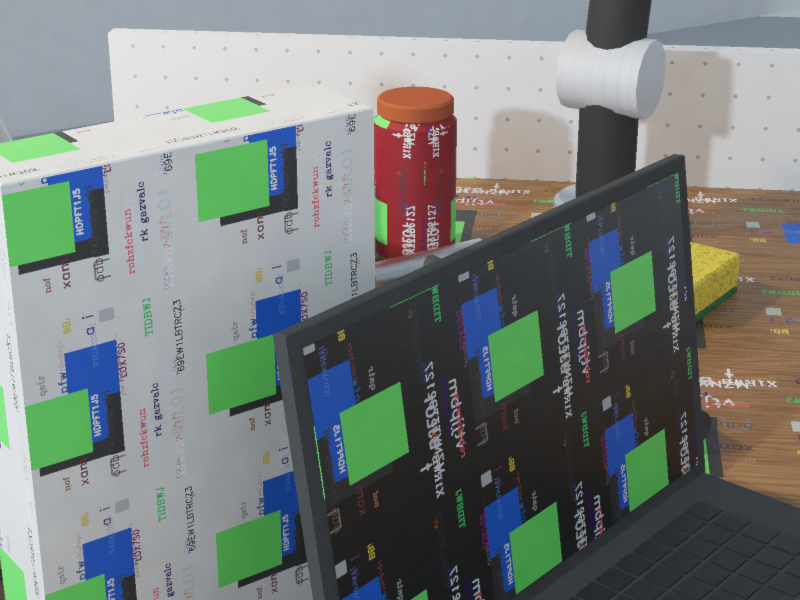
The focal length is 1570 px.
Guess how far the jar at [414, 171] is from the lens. Roughly 1281 mm.
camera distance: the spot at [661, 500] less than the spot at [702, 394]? Yes.
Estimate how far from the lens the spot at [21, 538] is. Roughly 744 mm.
